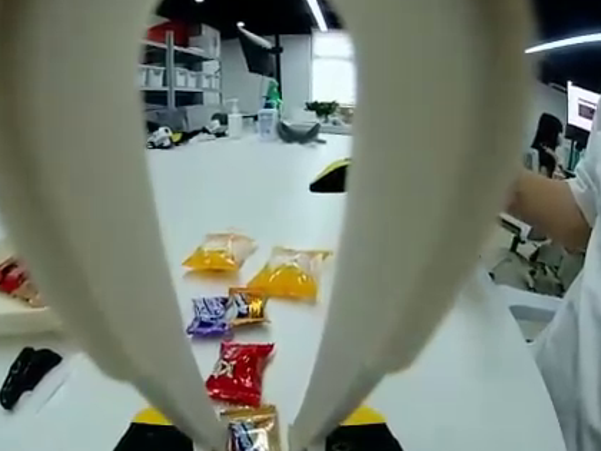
The camera sees the red candy at (236, 380) at a depth of 0.140 metres.
From the image, the width of the red candy at (236, 380) is estimated at 0.024 metres.
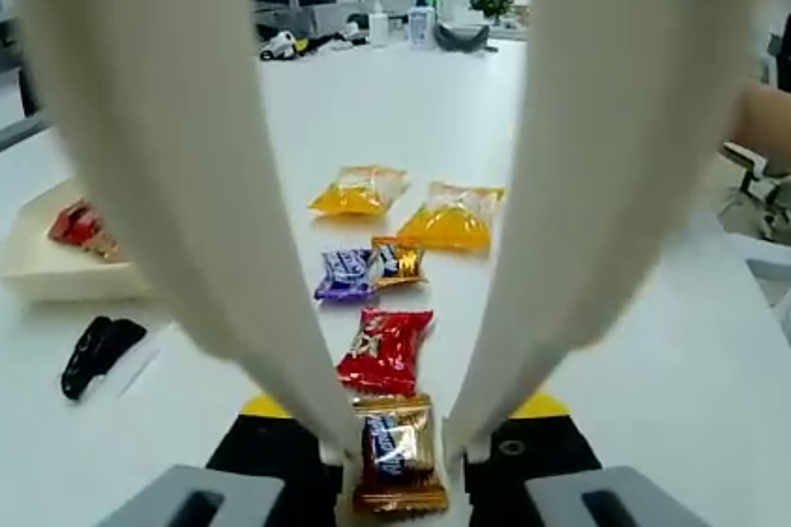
The camera sees the red candy at (379, 362) at a depth of 0.133 metres.
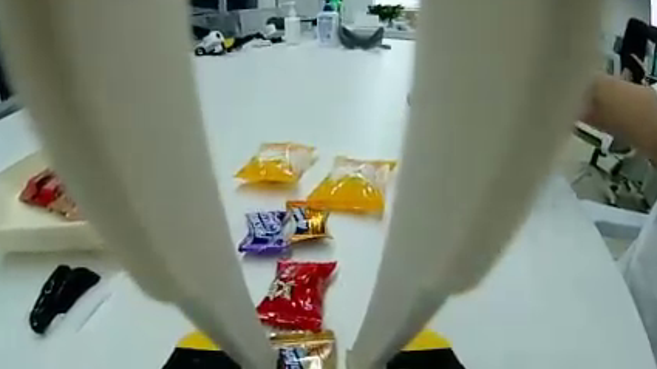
The camera sees the red candy at a depth of 0.133 metres.
